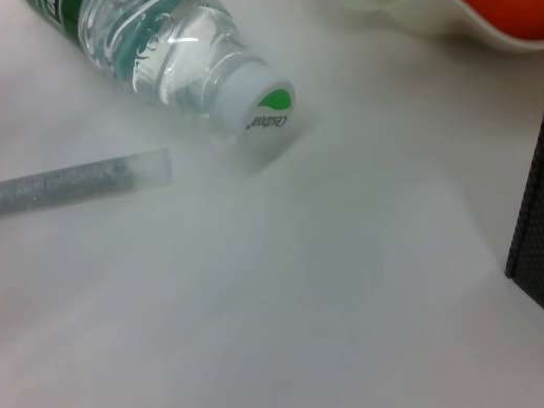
Input: Say which is more distant from the camera: the point at (92,201) or the point at (121,401).
Output: the point at (92,201)
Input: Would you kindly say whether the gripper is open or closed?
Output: Can't tell; no gripper is clearly visible
Input: What depth would a depth sensor at the camera report for the point at (9,317)?
Output: 27.3 cm
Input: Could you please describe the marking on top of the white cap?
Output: It has a green leaf-like shape with dark lettering beside it.
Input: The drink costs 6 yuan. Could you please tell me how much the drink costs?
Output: The drink costs 6 yuan.
Input: Need to know the nearer one: the point at (45,75) or the spot @ (60,185).
Output: the spot @ (60,185)
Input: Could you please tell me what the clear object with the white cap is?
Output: A plastic bottle
Input: Need depth of the point at (107,303) from the camera.
Output: 26.7 cm
